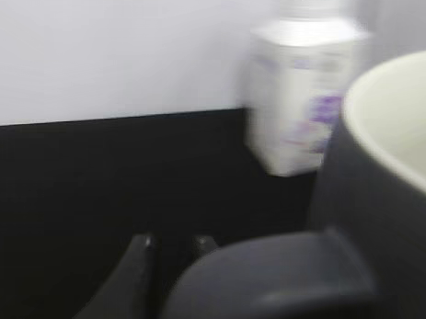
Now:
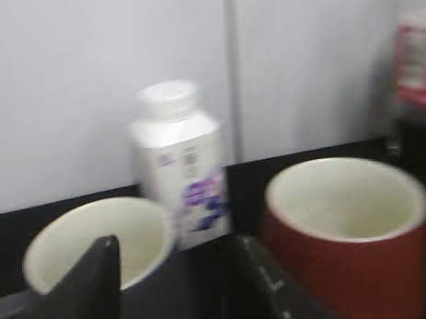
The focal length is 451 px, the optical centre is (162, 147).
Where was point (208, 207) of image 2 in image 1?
[332, 128]
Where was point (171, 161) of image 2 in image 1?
[307, 65]
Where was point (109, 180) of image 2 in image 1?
[207, 99]
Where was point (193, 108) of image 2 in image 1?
[340, 11]
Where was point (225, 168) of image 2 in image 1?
hidden
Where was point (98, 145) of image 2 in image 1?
[204, 58]
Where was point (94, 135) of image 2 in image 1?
[202, 46]
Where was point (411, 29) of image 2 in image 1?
out of view
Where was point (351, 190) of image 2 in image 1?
out of view
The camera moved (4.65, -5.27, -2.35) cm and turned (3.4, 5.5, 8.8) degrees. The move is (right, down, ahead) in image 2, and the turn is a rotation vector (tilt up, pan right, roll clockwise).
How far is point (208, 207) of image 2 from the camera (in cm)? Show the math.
Same point in image 1: (332, 128)
Lens distortion: small
Corrected for the turn = (332, 128) rotated by (-3.4, -5.5, -8.8) degrees = (281, 133)
Disparity in y = 133 − 207 = -74 px
Pixels from centre = 133 − 147 = -14 px
Depth = (focal length × move down − pixels from centre × move ahead) ÷ disparity = (451 × (-5.27) − (-14) × (-2.35)) ÷ (-74) = (-2376.77 − 32.9) ÷ (-74) = -2409.67 ÷ (-74) = 32.6 cm
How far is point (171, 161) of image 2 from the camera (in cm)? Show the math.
Same point in image 1: (307, 65)
Lens distortion: small
Corrected for the turn = (307, 65) rotated by (-3.4, -5.5, -8.8) degrees = (248, 77)
Disparity in y = 77 − 161 = -84 px
Pixels from centre = 77 − 147 = -70 px
Depth = (focal length × move down − pixels from centre × move ahead) ÷ disparity = (451 × (-5.27) − (-70) × (-2.35)) ÷ (-84) = (-2376.77 − 164.5) ÷ (-84) = -2541.27 ÷ (-84) = 30.3 cm
